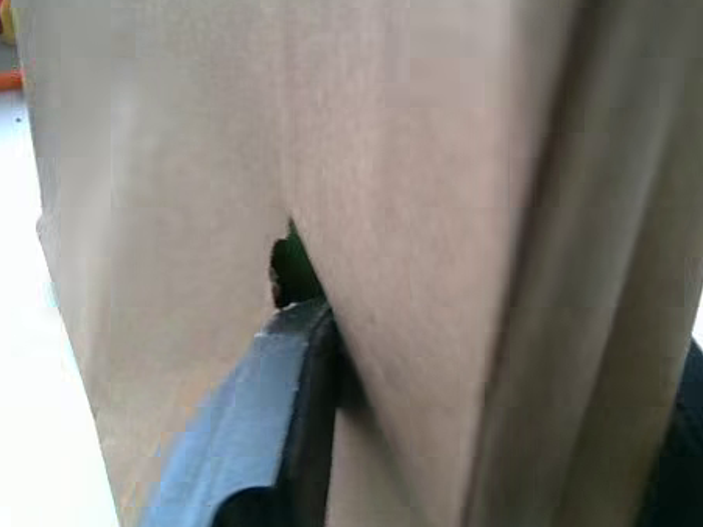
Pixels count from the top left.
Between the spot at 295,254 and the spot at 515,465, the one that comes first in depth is the spot at 515,465.
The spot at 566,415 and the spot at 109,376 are 13.5 cm apart.
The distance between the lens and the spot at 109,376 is 16.5 cm.
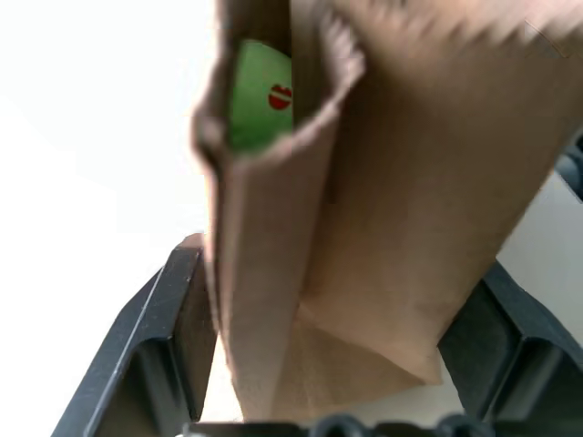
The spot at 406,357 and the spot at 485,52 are 6.3 cm apart.
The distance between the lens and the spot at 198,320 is 7.0 cm.
